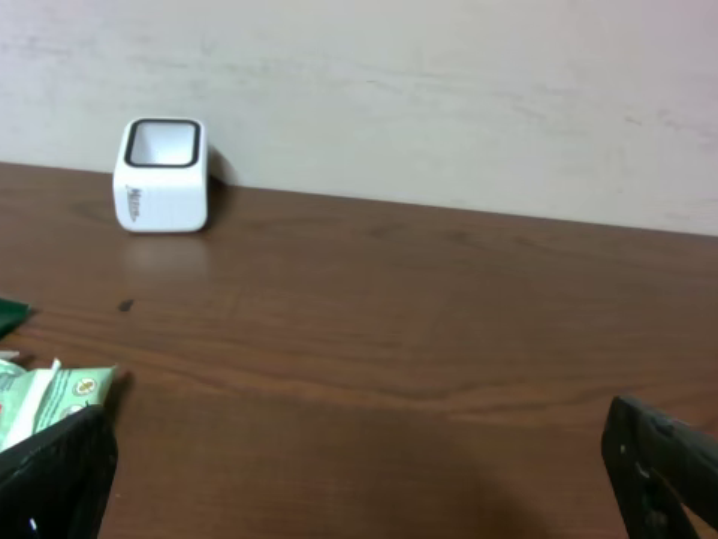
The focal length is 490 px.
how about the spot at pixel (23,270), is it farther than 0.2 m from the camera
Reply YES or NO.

YES

